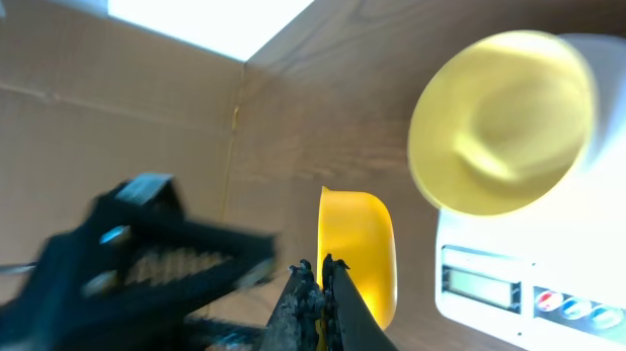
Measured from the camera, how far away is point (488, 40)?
0.691ft

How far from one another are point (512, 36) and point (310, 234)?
1.256 feet

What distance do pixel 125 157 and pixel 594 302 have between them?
868 mm

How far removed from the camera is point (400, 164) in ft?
1.24

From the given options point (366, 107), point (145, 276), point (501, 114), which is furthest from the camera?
point (366, 107)

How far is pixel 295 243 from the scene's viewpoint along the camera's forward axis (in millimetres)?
550

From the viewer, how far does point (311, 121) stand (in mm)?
566

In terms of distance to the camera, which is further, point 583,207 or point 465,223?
point 465,223

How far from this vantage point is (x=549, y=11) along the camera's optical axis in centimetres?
26.5

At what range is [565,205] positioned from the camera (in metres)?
0.20

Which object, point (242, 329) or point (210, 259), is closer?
point (210, 259)

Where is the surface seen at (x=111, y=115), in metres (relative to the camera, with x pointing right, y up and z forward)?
(-0.480, 0.143, 0.774)

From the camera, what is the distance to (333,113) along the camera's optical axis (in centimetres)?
51.1

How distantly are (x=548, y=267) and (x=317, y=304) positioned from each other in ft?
0.72

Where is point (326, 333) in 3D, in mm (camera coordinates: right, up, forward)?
(3, -31, 64)

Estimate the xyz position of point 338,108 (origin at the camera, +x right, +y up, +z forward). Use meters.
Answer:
(0.039, 0.102, 0.502)

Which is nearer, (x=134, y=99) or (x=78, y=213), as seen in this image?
(x=78, y=213)

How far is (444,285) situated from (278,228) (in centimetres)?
36.8

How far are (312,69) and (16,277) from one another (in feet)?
2.46

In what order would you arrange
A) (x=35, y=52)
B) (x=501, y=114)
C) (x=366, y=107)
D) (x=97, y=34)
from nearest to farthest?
(x=501, y=114) → (x=366, y=107) → (x=35, y=52) → (x=97, y=34)

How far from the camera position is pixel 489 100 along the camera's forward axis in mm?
247

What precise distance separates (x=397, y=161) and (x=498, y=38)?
19.1 cm

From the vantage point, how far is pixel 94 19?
29.89 inches
